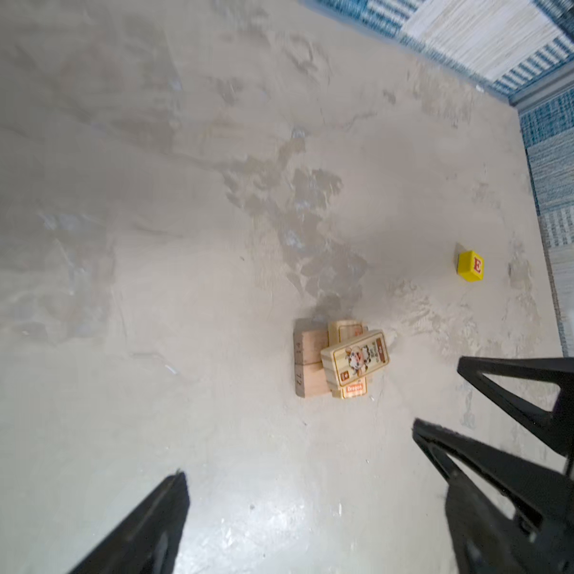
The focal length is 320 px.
Operator: Is the statement 'the lettered yellow cube at pixel (470, 266) is to the left of the gripper, as the camera sees it' false or true?
Robot: false
Operator: If only the right half of the picture were kept, would the lettered yellow cube at pixel (470, 266) be cropped out?
Robot: no
Operator: Would the lettered yellow cube at pixel (470, 266) need a longer hook than the tower at pixel (343, 365) to pull it in to the camera?
Robot: yes
Operator: Treating the picture as a map oriented with north at the top, which is further south: the lettered yellow cube at pixel (470, 266) or the tower at pixel (343, 365)?
Robot: the tower
